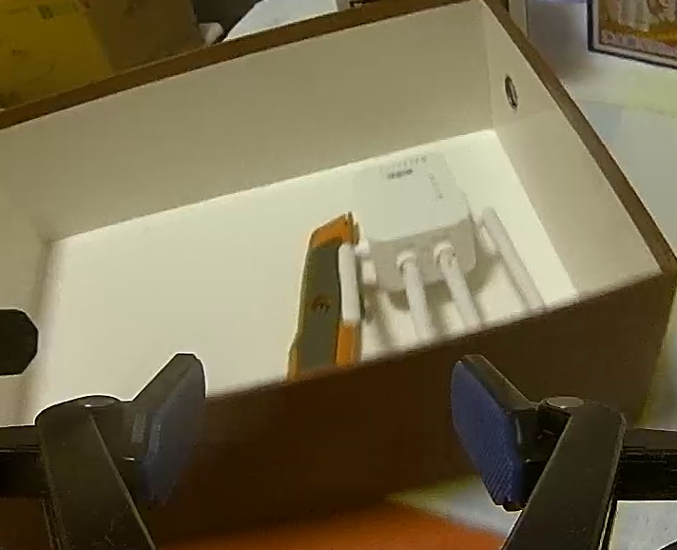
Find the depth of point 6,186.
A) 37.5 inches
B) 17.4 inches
B) 17.4 inches
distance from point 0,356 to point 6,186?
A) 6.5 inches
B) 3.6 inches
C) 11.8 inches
C) 11.8 inches
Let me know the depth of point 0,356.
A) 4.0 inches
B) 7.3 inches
B) 7.3 inches
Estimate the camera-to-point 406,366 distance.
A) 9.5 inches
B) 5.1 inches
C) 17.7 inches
A) 9.5 inches
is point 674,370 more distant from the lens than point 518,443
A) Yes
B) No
A) Yes
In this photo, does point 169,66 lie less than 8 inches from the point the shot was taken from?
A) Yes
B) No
B) No
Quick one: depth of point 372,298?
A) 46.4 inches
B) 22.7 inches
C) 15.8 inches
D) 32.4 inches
C) 15.8 inches
